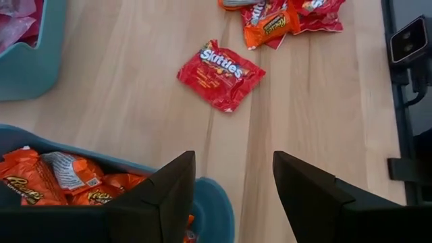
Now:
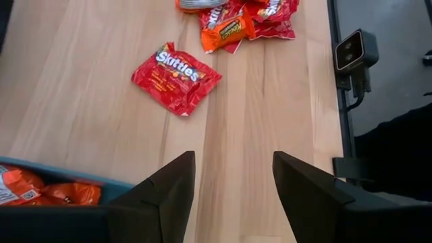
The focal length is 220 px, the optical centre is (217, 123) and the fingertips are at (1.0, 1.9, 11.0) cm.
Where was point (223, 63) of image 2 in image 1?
[266, 59]
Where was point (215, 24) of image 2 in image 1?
[258, 20]
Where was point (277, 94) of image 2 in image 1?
[323, 90]
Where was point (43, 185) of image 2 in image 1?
[103, 174]
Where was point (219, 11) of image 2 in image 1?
[262, 7]
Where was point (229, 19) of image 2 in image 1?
[273, 14]
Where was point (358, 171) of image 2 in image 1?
[417, 174]
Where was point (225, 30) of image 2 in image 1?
[269, 25]
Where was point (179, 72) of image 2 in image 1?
[223, 69]
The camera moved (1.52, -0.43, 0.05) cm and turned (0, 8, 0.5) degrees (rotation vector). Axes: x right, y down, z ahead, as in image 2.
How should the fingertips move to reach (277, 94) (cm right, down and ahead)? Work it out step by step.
Same point in image 1: (323, 90)
Lens distortion: small, but the parallax is too slight for a reliable depth
Depth by eye ≈ 29.6 cm
Right of the camera = (x - centre x) * depth / focal length = (277 - 217) * 29.6 / 220 = 8.1 cm
Down from the camera = (y - centre y) * depth / focal length = (94 - 123) * 29.6 / 220 = -3.9 cm
Offset = (right, down, depth) - fingertips = (8.1, -3.9, 29.6) - (1.0, 1.9, 11.0) = (7.1, -5.8, 18.6) cm
Between the fingers? no
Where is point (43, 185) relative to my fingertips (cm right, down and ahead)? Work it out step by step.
Same point in image 1: (103, 174)
Lens distortion: small
Without the rotation = (103, 174) rotated by (0, -8, -0.5) degrees = (61, 180)
Shift in x = 61 - 43 = 18 px
Pixels from centre = 61 - 217 = -156 px
Depth = (focal length * move right - pixels from centre * move ahead) / shift = (220 * 1.52 - (-156) * 0.05) / 18 = (334.4 - (-7.8)) / 18 = 342.2 / 18 = 19.0 cm
Right of the camera ≈ -15.3 cm
Down from the camera ≈ 5.4 cm
Offset = (right, down, depth) - fingertips = (-15.3, 5.4, 19.0) - (1.0, 1.9, 11.0) = (-16.3, 3.5, 8.0) cm
Between the fingers? no
